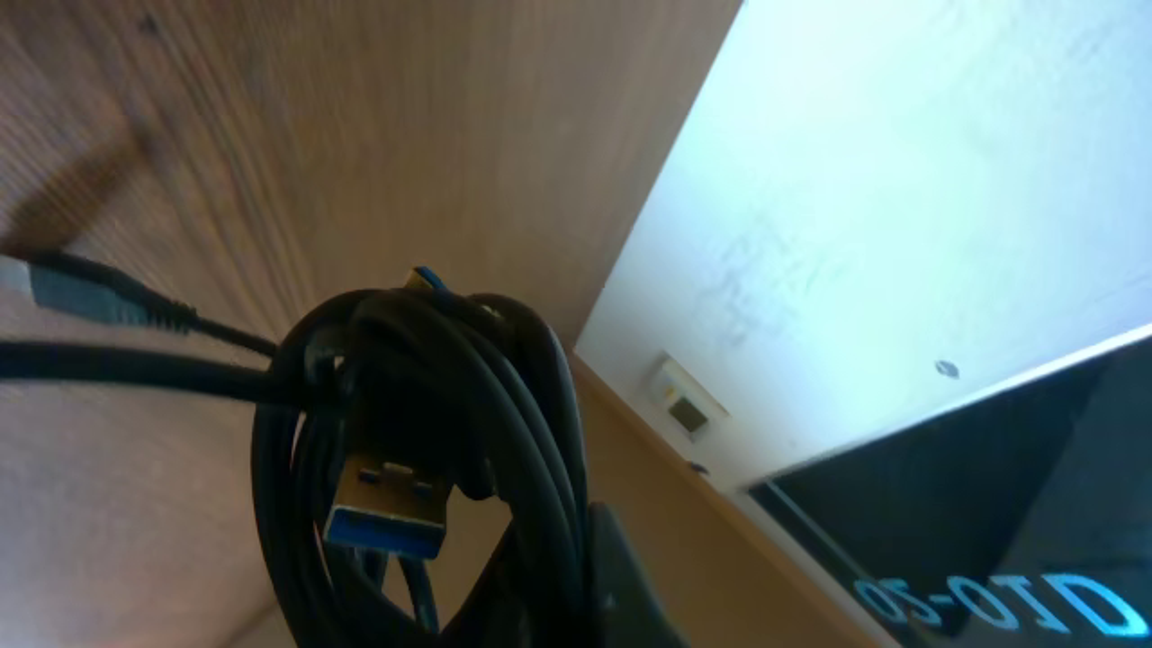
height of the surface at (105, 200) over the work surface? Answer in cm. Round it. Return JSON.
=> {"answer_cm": 0}
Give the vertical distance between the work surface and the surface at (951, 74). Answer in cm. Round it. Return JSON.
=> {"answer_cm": 15}
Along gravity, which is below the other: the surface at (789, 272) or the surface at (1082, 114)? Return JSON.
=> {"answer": "surface at (789, 272)"}
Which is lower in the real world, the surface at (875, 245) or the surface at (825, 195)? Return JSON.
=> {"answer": "surface at (825, 195)"}
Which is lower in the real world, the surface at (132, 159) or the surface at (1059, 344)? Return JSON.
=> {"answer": "surface at (132, 159)"}
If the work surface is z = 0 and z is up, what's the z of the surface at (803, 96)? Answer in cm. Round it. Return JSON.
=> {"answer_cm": 8}
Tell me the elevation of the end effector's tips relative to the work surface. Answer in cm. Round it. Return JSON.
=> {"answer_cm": 17}
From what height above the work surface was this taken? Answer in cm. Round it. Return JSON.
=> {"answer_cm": 17}
